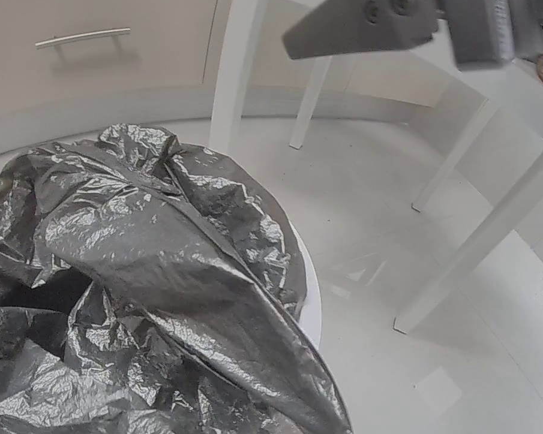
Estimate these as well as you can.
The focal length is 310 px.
| estimated depth of the point at (432,116) (cm) | 103.5 |
| estimated depth of the point at (358,372) (cm) | 38.1 |
| estimated depth of the point at (339,285) (cm) | 49.4 |
| estimated depth of the point at (201,184) (cm) | 18.3 |
| estimated depth of the point at (320,35) (cm) | 11.6 |
